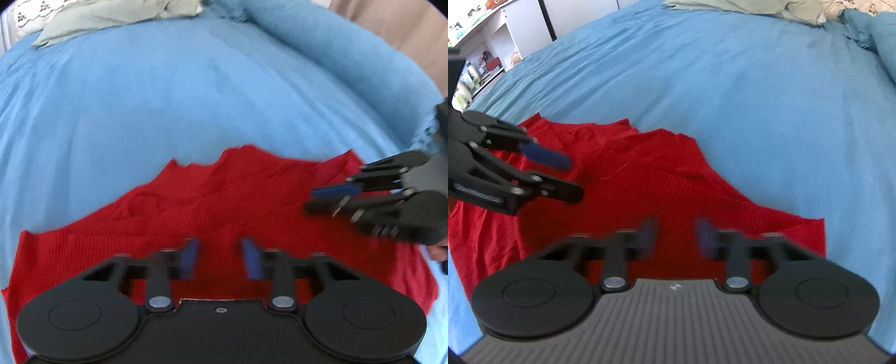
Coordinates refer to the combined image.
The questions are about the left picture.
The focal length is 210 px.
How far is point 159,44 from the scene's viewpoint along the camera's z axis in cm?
37.1

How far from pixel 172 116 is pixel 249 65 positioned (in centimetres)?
23.5

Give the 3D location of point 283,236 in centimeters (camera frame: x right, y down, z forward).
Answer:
(4.9, 3.3, 16.4)

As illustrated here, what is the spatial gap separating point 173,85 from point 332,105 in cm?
27.8

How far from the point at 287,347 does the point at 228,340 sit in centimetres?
1.6

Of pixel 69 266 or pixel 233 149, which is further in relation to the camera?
pixel 233 149

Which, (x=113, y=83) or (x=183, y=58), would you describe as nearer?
(x=113, y=83)

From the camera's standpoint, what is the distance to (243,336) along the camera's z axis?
0.153 feet

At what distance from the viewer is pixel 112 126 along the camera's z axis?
0.209m

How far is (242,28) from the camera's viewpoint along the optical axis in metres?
0.559

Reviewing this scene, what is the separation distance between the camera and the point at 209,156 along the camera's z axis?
206mm

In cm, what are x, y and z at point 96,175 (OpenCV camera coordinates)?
(-11.9, -1.9, 17.2)

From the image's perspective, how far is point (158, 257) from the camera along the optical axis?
9.3cm

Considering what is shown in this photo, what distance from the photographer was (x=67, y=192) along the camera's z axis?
0.155m

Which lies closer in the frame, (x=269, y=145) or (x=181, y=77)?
(x=269, y=145)

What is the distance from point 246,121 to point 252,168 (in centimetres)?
8.8

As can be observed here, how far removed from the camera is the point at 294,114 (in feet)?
0.919
